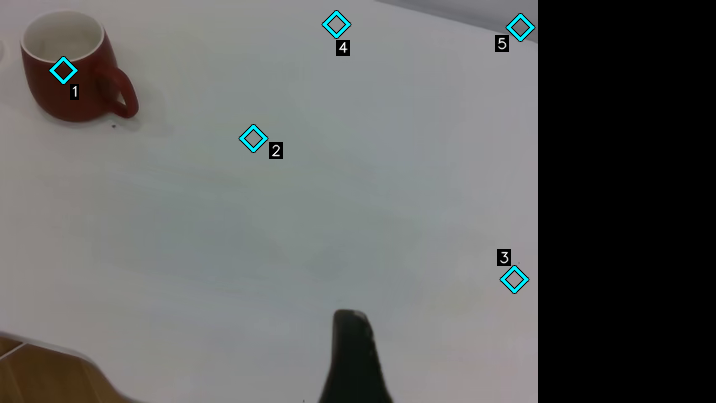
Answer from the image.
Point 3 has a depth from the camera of 51.7 cm.
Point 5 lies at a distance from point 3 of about 38.1 cm.
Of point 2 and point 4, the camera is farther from point 4.
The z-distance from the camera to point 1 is 50.2 cm.
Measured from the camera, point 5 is 70.2 cm away.
